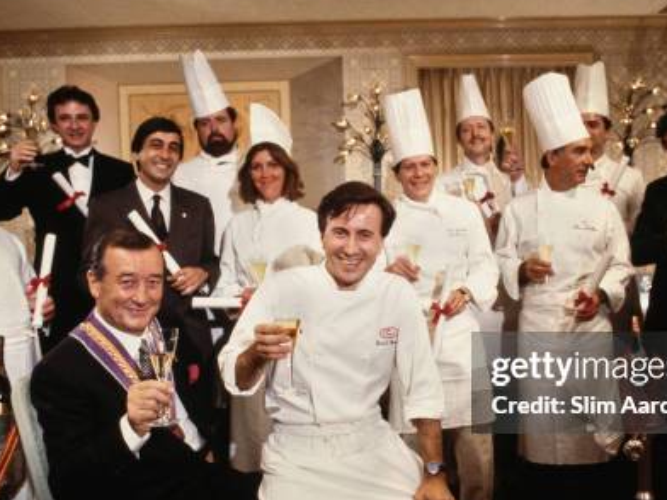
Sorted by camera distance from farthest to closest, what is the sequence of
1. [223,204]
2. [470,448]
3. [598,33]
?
[598,33] > [223,204] > [470,448]

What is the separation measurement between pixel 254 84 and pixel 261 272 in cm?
595

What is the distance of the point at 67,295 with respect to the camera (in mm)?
3443

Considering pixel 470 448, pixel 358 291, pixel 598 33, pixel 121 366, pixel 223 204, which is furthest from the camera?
pixel 598 33

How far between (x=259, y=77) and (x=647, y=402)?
21.9 ft

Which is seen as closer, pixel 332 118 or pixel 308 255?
pixel 308 255

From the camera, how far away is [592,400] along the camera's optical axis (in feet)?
10.2

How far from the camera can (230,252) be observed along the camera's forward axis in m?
3.35

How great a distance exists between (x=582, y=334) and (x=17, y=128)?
6.79 meters

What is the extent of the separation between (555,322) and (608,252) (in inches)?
16.8

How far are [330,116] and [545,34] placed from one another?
8.51 feet

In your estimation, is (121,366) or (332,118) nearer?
(121,366)

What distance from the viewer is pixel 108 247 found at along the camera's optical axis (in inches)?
74.4

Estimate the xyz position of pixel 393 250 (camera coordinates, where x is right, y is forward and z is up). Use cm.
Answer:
(28, 312, 0)

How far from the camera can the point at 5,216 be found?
3558 millimetres

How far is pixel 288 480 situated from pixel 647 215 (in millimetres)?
2334

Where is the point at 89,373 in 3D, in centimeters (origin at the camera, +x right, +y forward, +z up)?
(-60, 174, -31)

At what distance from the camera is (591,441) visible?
121 inches

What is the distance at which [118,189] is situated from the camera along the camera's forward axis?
3.30 metres

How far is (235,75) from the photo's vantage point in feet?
27.4

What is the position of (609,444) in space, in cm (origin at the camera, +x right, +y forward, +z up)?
(128, 308, -90)

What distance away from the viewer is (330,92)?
810 cm
